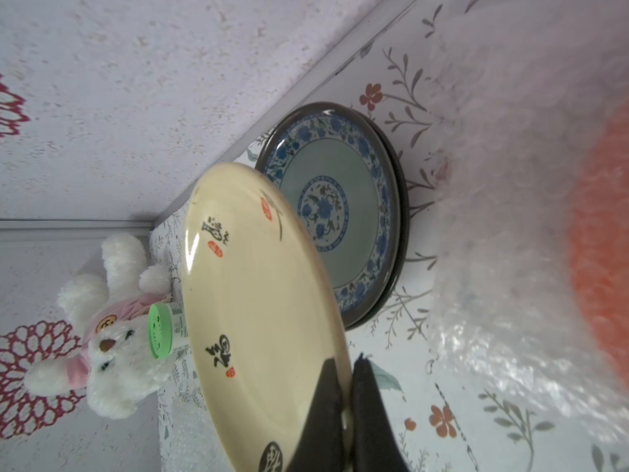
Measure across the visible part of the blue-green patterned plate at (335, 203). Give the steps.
Physical size ~ 13.4 cm
Opposite edges: (296, 110), (392, 281)
Size in the image = sqrt((392 - 296)**2 + (281 - 110)**2) = 196 px
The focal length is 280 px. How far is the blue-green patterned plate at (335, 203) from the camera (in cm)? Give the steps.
Distance from the camera = focal length * physical size / size in the image = 280 * 13.4 / 196 = 19.1 cm
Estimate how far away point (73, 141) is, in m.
0.318
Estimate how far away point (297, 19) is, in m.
0.226
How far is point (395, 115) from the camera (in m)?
0.181
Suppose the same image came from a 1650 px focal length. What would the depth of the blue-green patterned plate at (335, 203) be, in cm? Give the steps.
Distance from the camera = focal length * physical size / size in the image = 1650 * 13.4 / 196 = 112.8 cm
